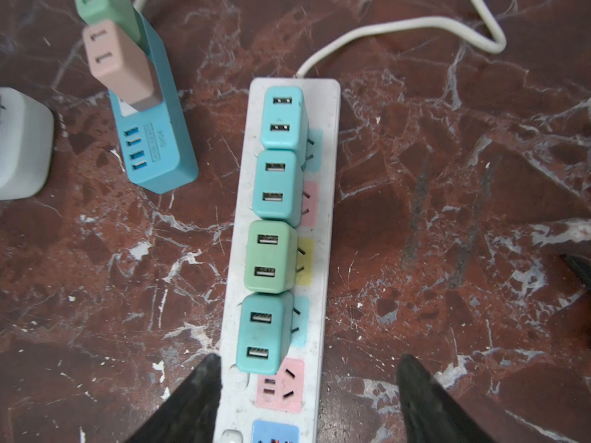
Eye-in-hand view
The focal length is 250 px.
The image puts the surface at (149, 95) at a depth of 21.4 centimeters.
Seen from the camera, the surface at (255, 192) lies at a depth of 15.7 centimeters.
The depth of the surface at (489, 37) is 22.9 centimeters.
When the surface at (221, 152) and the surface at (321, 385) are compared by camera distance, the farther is the surface at (221, 152).
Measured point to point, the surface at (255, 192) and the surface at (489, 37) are 26.4 centimeters apart.
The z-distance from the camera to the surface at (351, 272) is 21.6 centimeters.
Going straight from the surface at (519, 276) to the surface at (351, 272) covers 13.7 centimeters.
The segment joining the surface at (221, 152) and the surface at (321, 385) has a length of 21.7 centimeters.
